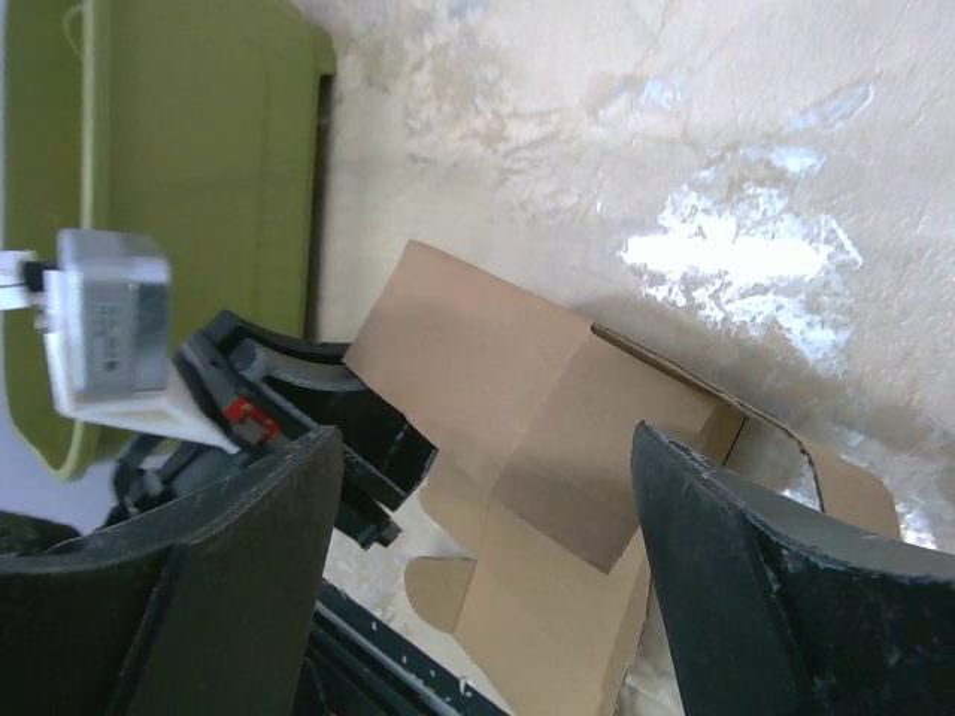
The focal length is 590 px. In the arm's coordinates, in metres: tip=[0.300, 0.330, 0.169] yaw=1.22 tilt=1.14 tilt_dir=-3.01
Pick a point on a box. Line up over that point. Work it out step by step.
Box: at (531, 396)
Where the gripper would land: (555, 433)
Error right in the picture ≈ -0.008 m
Error up in the picture ≈ 0.011 m
Picture right, in the arm's axes = (cos(yaw), sin(yaw)) = (cos(1.22), sin(1.22)) = (0.344, 0.939)
Picture up, in the arm's axes = (-sin(yaw), cos(yaw)) = (-0.939, 0.344)
Move = error right * picture right + error up * picture up = -0.008 * (0.344, 0.939) + 0.011 * (-0.939, 0.344) = (-0.013, -0.004) m
New position = tip + move = (0.300, 0.330) + (-0.013, -0.004) = (0.287, 0.326) m
Length of the move = sqrt((-0.013)^2 + (-0.004)^2) = 0.014 m
Lined up before moving (within 0.02 m)? 0.014 < 0.02, so yes
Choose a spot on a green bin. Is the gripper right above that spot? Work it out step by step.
Green bin: at (167, 120)
Where the gripper would land: (555, 433)
Error right in the picture ≈ -0.273 m
Error up in the picture ≈ 0.179 m
Picture right, in the arm's axes = (cos(yaw), sin(yaw)) = (cos(1.22), sin(1.22)) = (0.344, 0.939)
Picture up, in the arm's axes = (-sin(yaw), cos(yaw)) = (-0.939, 0.344)
Move = error right * picture right + error up * picture up = -0.273 * (0.344, 0.939) + 0.179 * (-0.939, 0.344) = (-0.262, -0.195) m
New position = tip + move = (0.300, 0.330) + (-0.262, -0.195) = (0.038, 0.135) m
Length of the move = sqrt((-0.262)^2 + (-0.195)^2) = 0.327 m
Lined up (within 0.02 m)? 0.327 >= 0.02, so no
